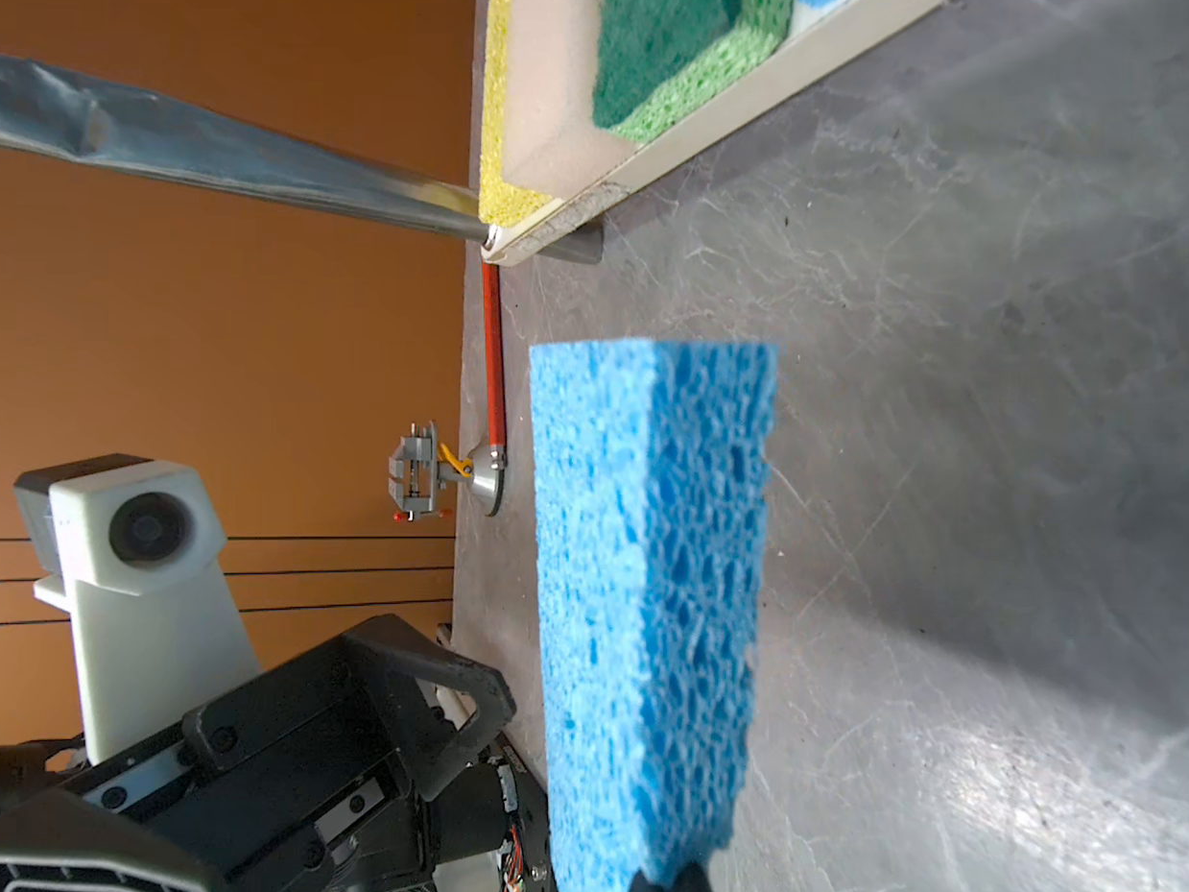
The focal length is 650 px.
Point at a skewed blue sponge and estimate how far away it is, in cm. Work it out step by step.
Position in the image: (650, 414)
Endpoints: (653, 341), (653, 880)
Span in the image = 880 − 341 = 539 px
True span ≈ 6.5 cm
Depth = focal length × true span / span in the image = 650 × 6.5 / 539 = 7.8 cm
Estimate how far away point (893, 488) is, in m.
0.21
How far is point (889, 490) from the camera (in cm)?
21.2
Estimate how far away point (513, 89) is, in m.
0.25
